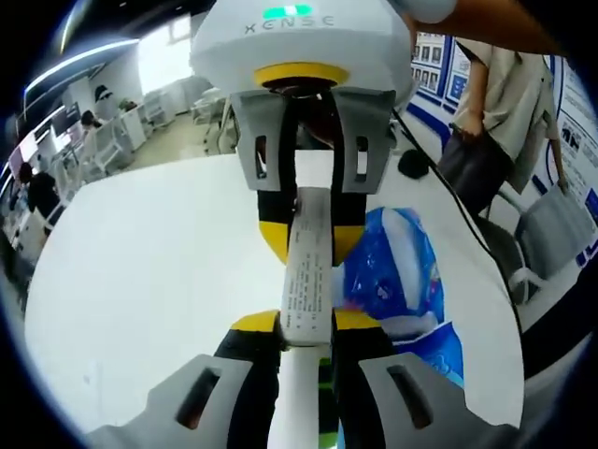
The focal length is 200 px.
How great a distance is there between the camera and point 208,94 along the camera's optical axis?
56.66 inches

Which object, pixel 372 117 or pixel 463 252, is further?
pixel 463 252

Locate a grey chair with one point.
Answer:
[551, 224]

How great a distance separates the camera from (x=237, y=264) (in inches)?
8.09

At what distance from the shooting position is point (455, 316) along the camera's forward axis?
6.15 inches

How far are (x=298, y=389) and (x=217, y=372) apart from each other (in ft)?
0.381

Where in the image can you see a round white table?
(140, 281)

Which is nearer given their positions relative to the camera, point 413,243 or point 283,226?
point 283,226

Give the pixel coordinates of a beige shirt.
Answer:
(505, 94)

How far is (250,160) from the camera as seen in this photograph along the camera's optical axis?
11.0 cm

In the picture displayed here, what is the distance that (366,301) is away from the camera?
5.30 inches

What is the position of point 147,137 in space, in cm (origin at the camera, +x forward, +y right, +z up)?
(253.5, -299.0, 159.1)

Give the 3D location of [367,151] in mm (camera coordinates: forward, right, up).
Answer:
(101, 34, 40)

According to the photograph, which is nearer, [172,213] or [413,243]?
[413,243]

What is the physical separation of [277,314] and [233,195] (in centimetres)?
22.8

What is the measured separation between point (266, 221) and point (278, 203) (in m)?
0.016

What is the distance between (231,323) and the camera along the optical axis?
0.527ft

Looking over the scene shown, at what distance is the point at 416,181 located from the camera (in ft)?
1.057

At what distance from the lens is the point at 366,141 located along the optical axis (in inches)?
3.84

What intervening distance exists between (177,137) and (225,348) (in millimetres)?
3387
